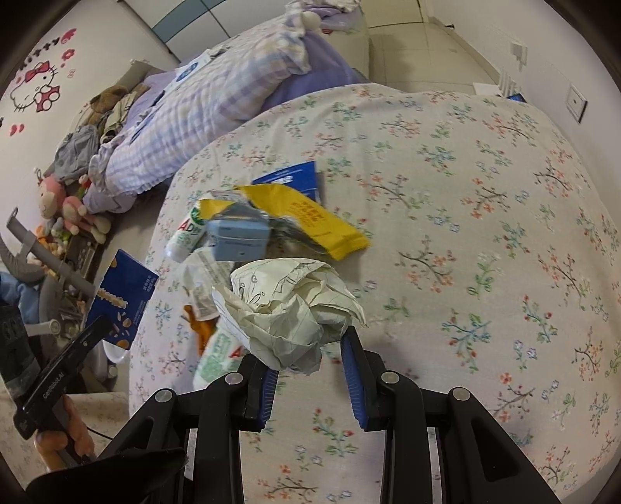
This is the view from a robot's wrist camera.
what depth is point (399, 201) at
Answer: 22.9 cm
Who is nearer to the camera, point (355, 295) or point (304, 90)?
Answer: Point (355, 295)
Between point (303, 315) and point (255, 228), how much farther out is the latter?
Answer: 10.8 cm
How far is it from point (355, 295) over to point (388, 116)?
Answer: 25.7 cm
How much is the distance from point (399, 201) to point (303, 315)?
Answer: 18.7 cm
